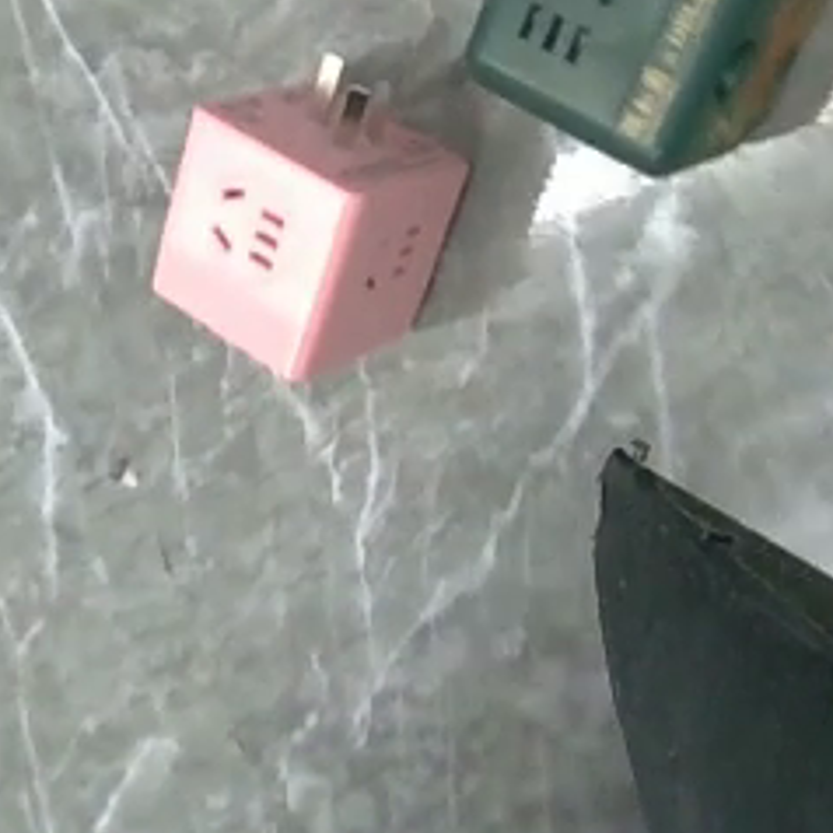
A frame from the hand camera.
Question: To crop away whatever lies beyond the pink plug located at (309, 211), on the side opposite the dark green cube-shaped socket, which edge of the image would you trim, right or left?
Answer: left

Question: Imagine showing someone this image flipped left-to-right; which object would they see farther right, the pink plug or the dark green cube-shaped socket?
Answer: the pink plug

